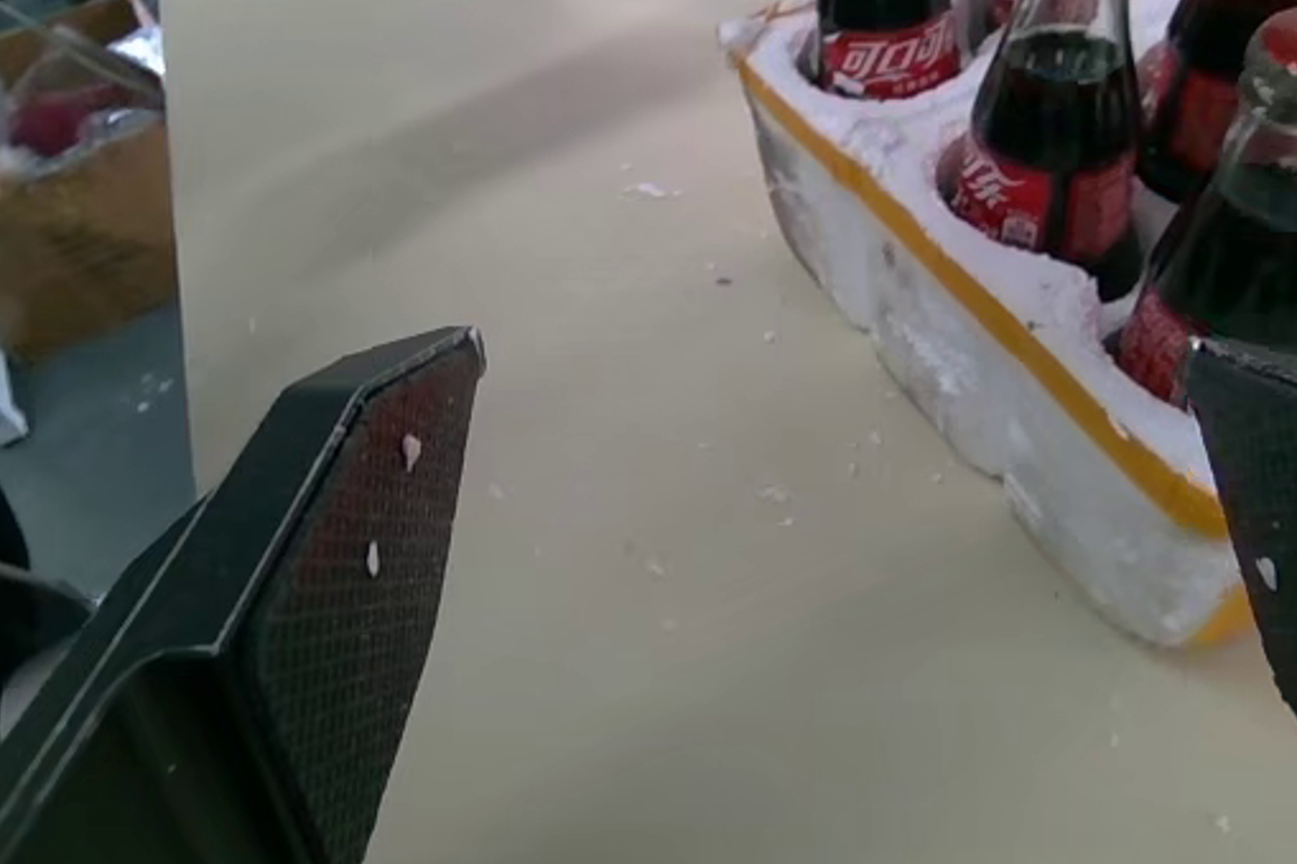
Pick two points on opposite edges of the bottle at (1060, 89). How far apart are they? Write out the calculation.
True size ≈ 4.2 cm
Opposite edges: (979, 89), (1135, 89)
Apparent size = 1135 - 979 = 156 px
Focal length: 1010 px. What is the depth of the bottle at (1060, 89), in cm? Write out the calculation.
Depth = focal length × true size / apparent size = 1010 × 4.2 / 156 = 27.2 cm
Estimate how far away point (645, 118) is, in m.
0.53
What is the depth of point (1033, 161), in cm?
28.7
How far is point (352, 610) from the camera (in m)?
0.07
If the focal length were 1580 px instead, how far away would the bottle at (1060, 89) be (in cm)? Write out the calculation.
Depth = focal length × true size / apparent size = 1580 × 4.2 / 156 = 42.5 cm
